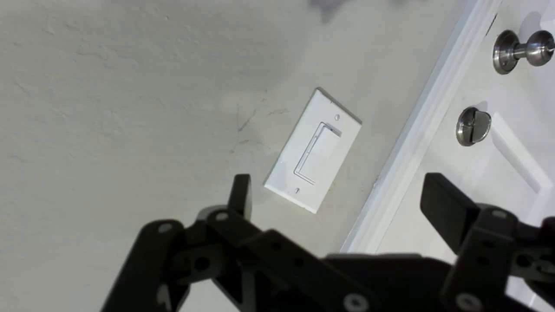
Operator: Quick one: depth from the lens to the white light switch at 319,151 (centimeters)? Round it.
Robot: 36
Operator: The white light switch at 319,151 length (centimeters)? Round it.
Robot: 13
